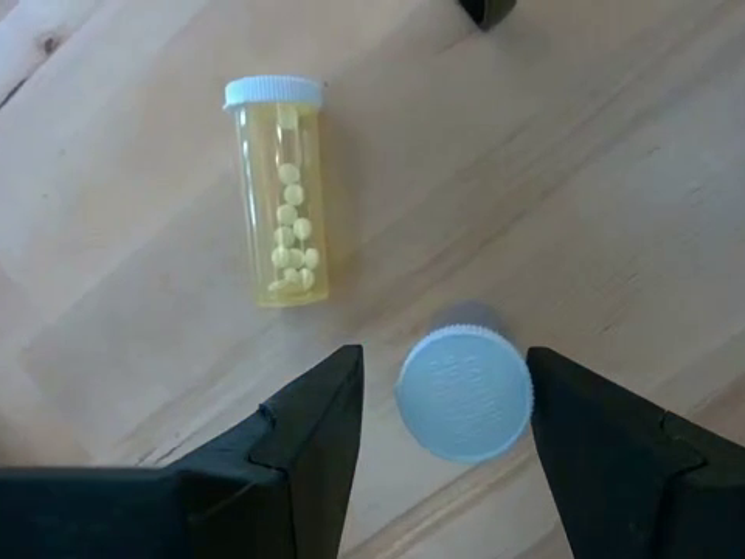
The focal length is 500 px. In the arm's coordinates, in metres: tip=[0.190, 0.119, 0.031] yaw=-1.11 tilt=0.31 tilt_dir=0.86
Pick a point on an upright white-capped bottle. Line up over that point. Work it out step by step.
Upright white-capped bottle: at (466, 393)
Going straight down, the gripper lands at: (455, 371)
Offset right in the picture ~ 0.002 m
Offset up in the picture ~ -0.002 m
Picture right, in the arm's axes = (cos(yaw), sin(yaw)) = (cos(-1.11), sin(-1.11)) = (0.445, -0.896)
Picture up, in the arm's axes = (-sin(yaw), cos(yaw)) = (0.896, 0.445)
Move = offset right * picture right + offset up * picture up = 0.002 * (0.445, -0.896) + (-0.002) * (0.896, 0.445) = (-0.001, -0.003) m
New position = tip + move = (0.190, 0.119) + (-0.001, -0.003) = (0.189, 0.116) m
Length of the move = sqrt((-0.001)**2 + (-0.003)**2) = 0.003 m
Lined up before the move (within 0.02 m)? 0.003 < 0.02, so yes
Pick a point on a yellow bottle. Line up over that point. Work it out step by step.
Yellow bottle: at (283, 193)
Going straight down, the gripper lands at: (455, 371)
Offset right in the picture ~ -0.055 m
Offset up in the picture ~ 0.044 m
Picture right, in the arm's axes = (cos(yaw), sin(yaw)) = (cos(-1.11), sin(-1.11)) = (0.445, -0.896)
Picture up, in the arm's axes = (-sin(yaw), cos(yaw)) = (0.896, 0.445)
Move = offset right * picture right + offset up * picture up = -0.055 * (0.445, -0.896) + 0.044 * (0.896, 0.445) = (0.015, 0.069) m
New position = tip + move = (0.190, 0.119) + (0.015, 0.069) = (0.205, 0.188) m
Length of the move = sqrt(0.015**2 + 0.069**2) = 0.071 m
Lined up before the move (within 0.02 m)? 0.071 >= 0.02, so no
